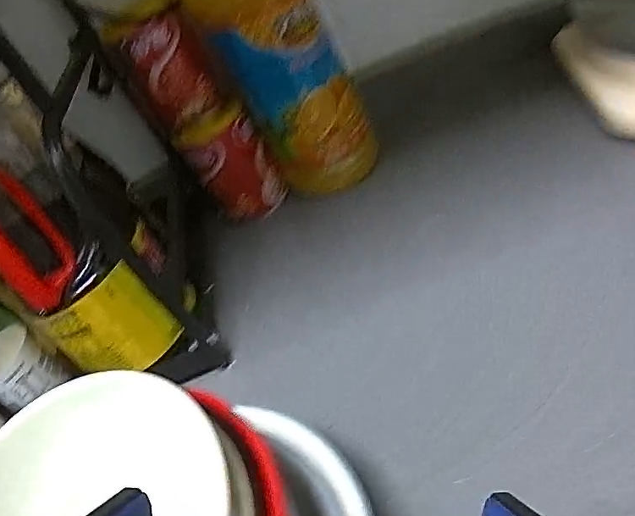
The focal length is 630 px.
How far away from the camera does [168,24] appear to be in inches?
16.06

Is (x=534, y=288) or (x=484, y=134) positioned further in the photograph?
(x=484, y=134)

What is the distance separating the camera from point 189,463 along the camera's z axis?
20.6cm

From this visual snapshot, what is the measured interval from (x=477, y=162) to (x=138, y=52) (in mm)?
247

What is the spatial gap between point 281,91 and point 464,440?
254 mm

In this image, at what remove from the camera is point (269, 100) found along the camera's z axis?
0.42 m

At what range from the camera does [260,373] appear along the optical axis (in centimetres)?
38.4

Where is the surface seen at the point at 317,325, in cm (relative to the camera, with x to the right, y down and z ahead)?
(0.0, 4.3, 39.5)

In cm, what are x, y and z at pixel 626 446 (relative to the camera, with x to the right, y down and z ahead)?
(14.5, 8.3, 25.6)

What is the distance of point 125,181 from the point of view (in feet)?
1.47

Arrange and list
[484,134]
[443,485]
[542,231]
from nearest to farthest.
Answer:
[443,485] < [542,231] < [484,134]

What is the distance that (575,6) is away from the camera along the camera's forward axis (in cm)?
40.0

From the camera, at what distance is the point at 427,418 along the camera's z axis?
318 mm

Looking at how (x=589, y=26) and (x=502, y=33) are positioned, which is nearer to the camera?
(x=589, y=26)

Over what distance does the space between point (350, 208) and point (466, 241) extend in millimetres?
105

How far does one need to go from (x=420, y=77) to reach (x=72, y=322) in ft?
1.10

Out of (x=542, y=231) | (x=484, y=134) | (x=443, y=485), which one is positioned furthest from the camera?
(x=484, y=134)

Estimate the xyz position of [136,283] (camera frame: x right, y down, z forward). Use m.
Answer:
(-0.108, 0.013, 0.363)

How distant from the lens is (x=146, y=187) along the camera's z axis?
53.2 centimetres

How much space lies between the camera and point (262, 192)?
0.48m

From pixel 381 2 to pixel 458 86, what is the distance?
92 millimetres

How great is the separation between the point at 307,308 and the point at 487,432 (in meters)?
0.15

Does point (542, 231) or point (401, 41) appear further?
point (401, 41)
